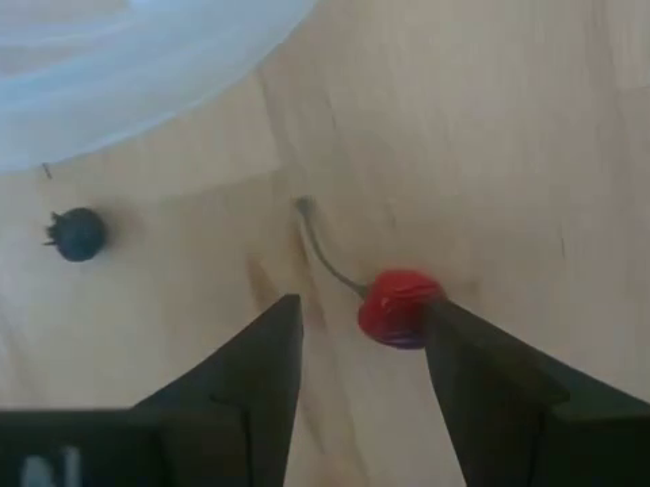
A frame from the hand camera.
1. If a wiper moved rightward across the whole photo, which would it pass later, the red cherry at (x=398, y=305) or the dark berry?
the red cherry
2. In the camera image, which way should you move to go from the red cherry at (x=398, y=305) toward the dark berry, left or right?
left
